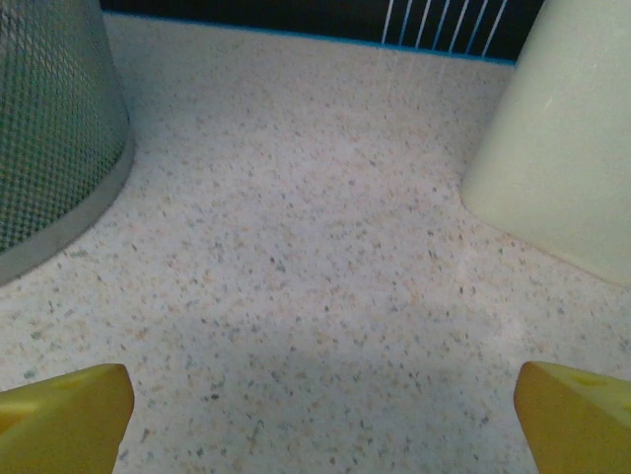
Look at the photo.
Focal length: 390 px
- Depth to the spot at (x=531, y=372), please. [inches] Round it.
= 3
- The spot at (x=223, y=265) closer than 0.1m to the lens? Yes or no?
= No.
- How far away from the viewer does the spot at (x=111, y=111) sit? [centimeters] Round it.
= 21
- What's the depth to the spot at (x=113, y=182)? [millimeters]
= 214
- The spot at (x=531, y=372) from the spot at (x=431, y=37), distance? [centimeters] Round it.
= 41
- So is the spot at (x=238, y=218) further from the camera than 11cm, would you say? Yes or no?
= Yes.
